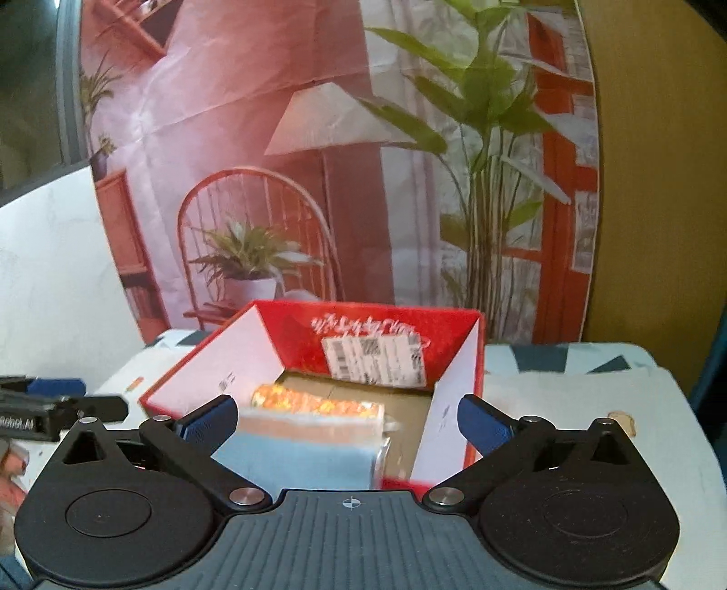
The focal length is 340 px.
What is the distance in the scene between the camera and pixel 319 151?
578 mm

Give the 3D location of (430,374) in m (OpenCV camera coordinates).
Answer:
(0.102, 0.072, 0.419)

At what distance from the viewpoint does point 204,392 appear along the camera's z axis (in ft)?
1.20

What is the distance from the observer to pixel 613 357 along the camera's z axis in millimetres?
439

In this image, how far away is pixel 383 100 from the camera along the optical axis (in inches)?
19.59

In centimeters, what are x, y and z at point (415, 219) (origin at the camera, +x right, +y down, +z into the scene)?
(12.0, -17.9, 59.7)

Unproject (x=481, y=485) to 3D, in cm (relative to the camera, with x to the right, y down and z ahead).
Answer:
(2.7, 3.5, 6.1)

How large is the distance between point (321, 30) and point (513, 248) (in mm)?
538

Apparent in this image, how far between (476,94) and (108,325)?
1395mm

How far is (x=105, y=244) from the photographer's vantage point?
1.01 m

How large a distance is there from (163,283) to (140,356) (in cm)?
30.9

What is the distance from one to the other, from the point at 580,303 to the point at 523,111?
1.233ft

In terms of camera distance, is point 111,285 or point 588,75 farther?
point 111,285

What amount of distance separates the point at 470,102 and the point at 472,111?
1.7 centimetres

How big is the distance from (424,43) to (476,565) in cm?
63.7

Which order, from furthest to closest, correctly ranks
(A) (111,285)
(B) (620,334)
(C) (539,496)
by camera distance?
1. (A) (111,285)
2. (B) (620,334)
3. (C) (539,496)

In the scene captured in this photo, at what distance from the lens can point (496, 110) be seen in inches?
17.73

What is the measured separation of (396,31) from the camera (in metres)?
0.42

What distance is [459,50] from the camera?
0.41 meters

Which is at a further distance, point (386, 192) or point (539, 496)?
point (386, 192)

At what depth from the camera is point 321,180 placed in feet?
1.99

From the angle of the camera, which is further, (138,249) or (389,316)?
(138,249)

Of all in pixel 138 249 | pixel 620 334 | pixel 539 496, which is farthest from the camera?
pixel 138 249
